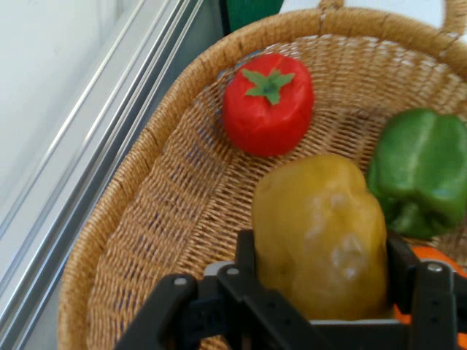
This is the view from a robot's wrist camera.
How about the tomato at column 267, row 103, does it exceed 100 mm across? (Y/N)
N
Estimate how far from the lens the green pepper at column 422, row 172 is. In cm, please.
It's roughly 28.0 cm from the lens.
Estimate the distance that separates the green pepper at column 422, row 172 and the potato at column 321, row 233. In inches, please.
roughly 6.3 in
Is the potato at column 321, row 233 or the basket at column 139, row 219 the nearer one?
I'd say the potato.
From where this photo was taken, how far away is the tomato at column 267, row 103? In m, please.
Somewhere near 0.316 m.
